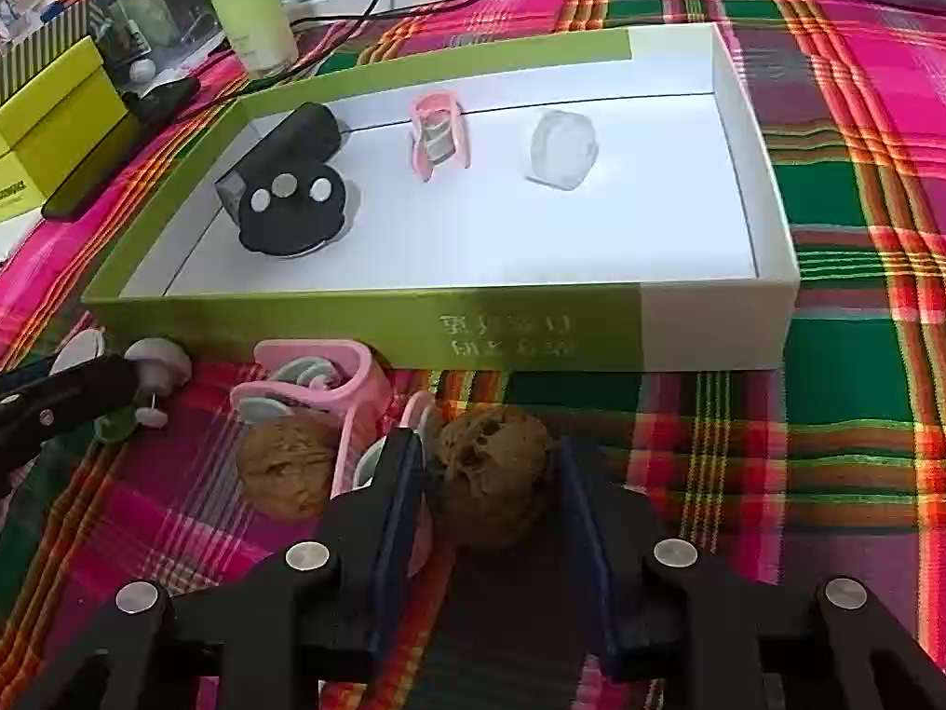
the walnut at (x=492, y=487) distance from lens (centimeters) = 10.8
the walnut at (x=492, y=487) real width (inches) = 0.9
